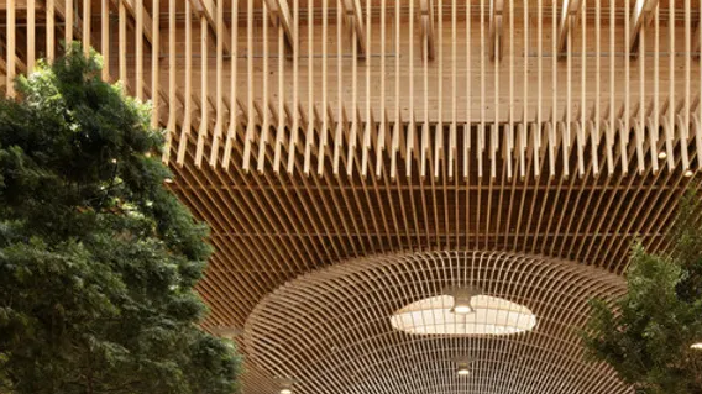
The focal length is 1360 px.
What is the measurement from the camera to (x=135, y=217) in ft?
39.3

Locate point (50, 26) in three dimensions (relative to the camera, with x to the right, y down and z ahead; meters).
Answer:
(-2.60, -1.48, 12.07)

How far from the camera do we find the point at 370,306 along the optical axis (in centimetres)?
3358

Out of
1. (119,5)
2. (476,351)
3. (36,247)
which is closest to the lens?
(36,247)

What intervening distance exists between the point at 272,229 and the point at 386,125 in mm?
7800

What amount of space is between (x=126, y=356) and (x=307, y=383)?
115ft

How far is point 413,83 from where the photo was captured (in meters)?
13.8

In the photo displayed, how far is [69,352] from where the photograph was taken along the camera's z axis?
426 inches

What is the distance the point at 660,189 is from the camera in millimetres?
19495

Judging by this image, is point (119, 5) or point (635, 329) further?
point (635, 329)

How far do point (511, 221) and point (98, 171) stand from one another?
455 inches

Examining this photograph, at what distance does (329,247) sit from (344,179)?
5.03 metres

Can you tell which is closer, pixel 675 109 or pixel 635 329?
pixel 675 109

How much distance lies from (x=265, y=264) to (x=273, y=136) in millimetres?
9762

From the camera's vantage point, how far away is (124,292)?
10.8 m

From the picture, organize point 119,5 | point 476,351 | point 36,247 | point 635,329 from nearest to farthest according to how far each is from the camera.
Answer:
point 36,247 → point 119,5 → point 635,329 → point 476,351

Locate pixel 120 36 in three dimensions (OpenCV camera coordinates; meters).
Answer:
(-2.13, -1.49, 12.81)

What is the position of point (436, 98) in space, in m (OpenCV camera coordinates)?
(0.89, -1.03, 14.09)

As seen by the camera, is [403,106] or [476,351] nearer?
[403,106]

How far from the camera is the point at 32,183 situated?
36.6 feet

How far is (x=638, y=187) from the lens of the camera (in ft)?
61.9

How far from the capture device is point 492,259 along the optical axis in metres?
25.6

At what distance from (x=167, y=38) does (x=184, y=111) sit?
116 centimetres
